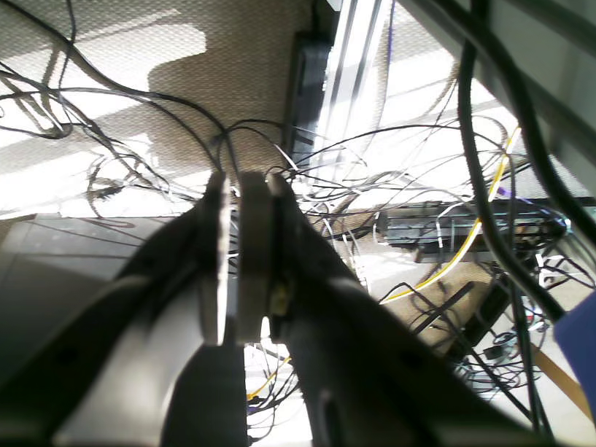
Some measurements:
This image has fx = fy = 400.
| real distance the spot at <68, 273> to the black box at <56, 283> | 0.027m |
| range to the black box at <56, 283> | 0.636m |
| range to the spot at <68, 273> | 0.657m |
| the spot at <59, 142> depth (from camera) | 0.651m |
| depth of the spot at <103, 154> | 0.675m |
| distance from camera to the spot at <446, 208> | 0.874m |
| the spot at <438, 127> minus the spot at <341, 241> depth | -0.190m |
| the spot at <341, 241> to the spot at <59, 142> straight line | 0.613m |
